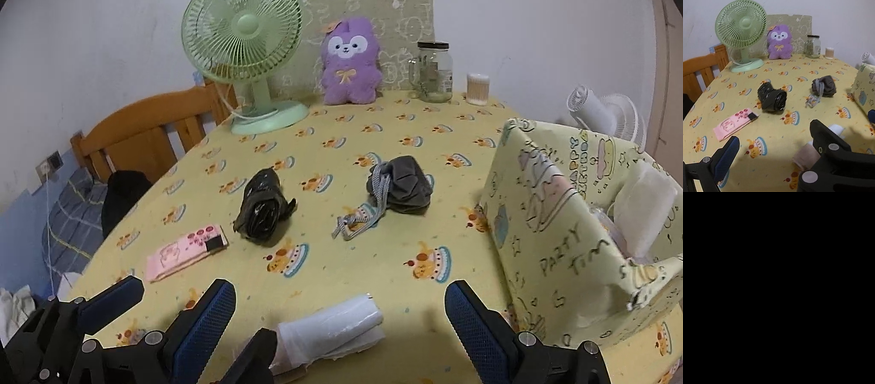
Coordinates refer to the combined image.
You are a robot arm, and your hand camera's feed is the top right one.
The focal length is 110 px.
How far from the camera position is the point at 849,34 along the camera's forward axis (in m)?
0.605

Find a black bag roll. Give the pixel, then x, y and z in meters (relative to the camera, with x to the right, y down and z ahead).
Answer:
(772, 98), at (-0.012, 0.005, 0.200)

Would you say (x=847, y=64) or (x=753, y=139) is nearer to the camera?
(x=753, y=139)

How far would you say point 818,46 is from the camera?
0.551 m

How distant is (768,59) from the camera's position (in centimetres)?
60.5

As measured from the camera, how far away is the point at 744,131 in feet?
0.601

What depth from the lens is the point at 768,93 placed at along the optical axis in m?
0.228

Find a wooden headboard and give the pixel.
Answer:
(690, 71)

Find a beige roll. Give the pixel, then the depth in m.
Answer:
(803, 157), 0.129 m

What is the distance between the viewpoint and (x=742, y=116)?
0.206m

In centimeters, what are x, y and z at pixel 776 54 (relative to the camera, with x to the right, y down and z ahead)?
(-1.4, -22.9, 56.3)

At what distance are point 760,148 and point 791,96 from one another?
0.493ft

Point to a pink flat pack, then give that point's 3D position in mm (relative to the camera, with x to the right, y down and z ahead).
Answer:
(734,124), at (-83, 52, 186)

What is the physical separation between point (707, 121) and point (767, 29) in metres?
0.585

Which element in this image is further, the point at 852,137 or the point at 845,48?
the point at 845,48

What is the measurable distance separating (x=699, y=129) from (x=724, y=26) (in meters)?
0.347

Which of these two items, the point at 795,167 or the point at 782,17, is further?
the point at 782,17

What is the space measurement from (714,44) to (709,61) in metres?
0.117

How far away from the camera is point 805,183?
35 millimetres

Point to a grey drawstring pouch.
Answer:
(825, 87)

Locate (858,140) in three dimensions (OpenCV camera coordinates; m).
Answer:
(0.140, 0.075, 0.141)

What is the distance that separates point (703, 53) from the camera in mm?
572
